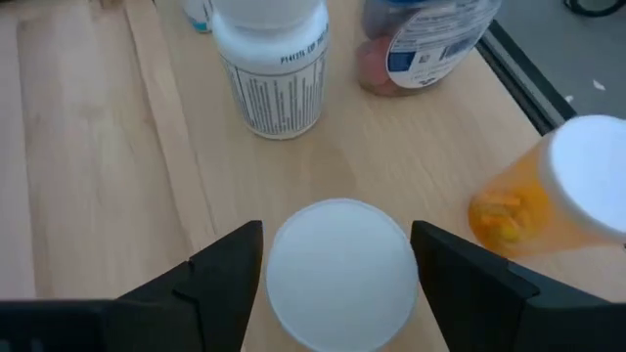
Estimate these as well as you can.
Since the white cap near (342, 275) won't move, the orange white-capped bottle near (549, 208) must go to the left in the image to meet it.
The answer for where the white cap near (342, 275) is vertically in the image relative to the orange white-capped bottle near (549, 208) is down.
